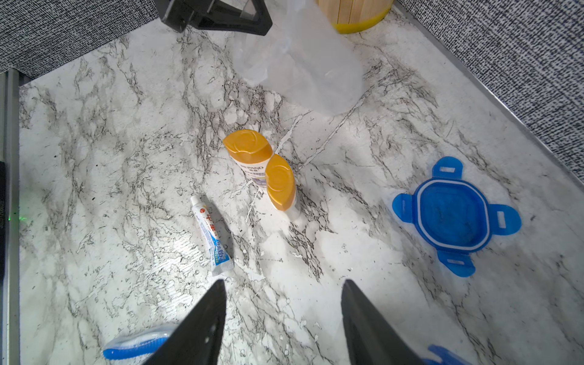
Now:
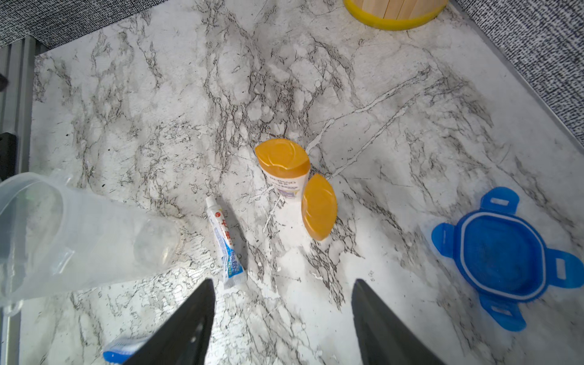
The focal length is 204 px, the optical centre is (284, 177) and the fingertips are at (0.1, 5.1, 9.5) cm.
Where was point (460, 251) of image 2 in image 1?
[418, 216]
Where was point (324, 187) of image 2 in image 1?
[281, 164]
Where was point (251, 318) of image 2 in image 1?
[240, 300]
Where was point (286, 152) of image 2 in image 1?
[249, 139]
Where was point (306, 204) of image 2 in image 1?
[268, 180]
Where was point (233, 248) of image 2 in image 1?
[219, 239]
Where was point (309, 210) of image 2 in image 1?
[271, 185]
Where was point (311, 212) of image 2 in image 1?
[273, 186]
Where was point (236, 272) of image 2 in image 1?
[223, 259]
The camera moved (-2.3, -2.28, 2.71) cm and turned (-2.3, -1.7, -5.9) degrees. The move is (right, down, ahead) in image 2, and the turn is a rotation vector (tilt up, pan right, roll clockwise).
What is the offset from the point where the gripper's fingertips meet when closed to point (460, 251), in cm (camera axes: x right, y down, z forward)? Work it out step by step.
Same point in image 1: (418, 216)
Lens distortion: small
Corrected for the turn = (418, 216) rotated by (2.3, 1.7, 5.9) degrees = (421, 222)
Parallax in x = 421 - 460 = -39 px
Pixels from centre = 421 - 284 = 137 px
Depth = (focal length · move right - pixels from centre · move ahead) / parallax = (204 · (-2.3) - 137 · 2.71) / (-39) = (-469.2 - 371.27) / (-39) = -840.47 / (-39) = 21.6 cm
Right of the camera ≈ 18.7 cm
Down from the camera ≈ 7.3 cm
Offset = (right, down, depth) - fingertips = (18.7, 7.3, 21.6) - (0.1, 5.1, 9.5) = (18.6, 2.2, 12.1) cm
Would closing now pinch that exact spot? no
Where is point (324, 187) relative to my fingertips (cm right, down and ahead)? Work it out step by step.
Same point in image 1: (281, 164)
Lens distortion: small
Corrected for the turn = (281, 164) rotated by (2.3, 1.7, 5.9) degrees = (289, 156)
Parallax in x = 289 - 324 = -35 px
Pixels from centre = 289 - 284 = 5 px
Depth = (focal length · move right - pixels from centre · move ahead) / parallax = (204 · (-2.3) - 5 · 2.71) / (-35) = (-469.2 - 13.55) / (-35) = -482.75 / (-35) = 13.8 cm
Right of the camera = (x - centre x) · depth / focal length = (324 - 284) · 13.8 / 204 = 2.7 cm
Down from the camera = (y - centre y) · depth / focal length = (187 - 177) · 13.8 / 204 = 0.7 cm
Offset = (right, down, depth) - fingertips = (2.7, 0.7, 13.8) - (0.1, 5.1, 9.5) = (2.6, -4.4, 4.3) cm
Would closing now pinch that exact spot? no
